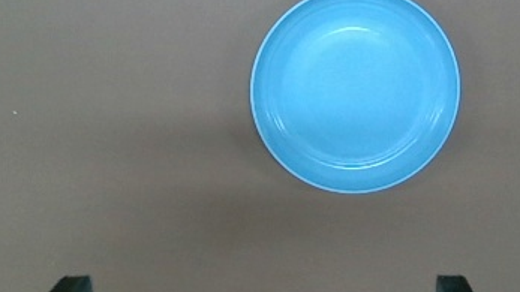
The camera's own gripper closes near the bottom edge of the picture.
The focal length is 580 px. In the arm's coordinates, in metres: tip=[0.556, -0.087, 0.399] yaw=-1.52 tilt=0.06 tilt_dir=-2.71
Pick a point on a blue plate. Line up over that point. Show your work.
Blue plate: at (355, 92)
Going straight down, the gripper lands at: (283, 76)
Offset right in the image ≈ 0.070 m
Offset up in the image ≈ -0.018 m
Image right, in the arm's axes = (cos(yaw), sin(yaw)) = (cos(-1.52), sin(-1.52)) = (0.051, -0.999)
Image up, in the arm's axes = (-sin(yaw), cos(yaw)) = (0.999, 0.051)
Move = offset right × image right + offset up × image up = 0.070 × (0.051, -0.999) + (-0.018) × (0.999, 0.051) = (-0.014, -0.071) m
New position = tip + move = (0.556, -0.087) + (-0.014, -0.071) = (0.542, -0.158) m
Length of the move = √((-0.014)² + (-0.071)²) = 0.072 m
Lined up to begin with (within 0.02 m)? 0.072 ≥ 0.02, so no
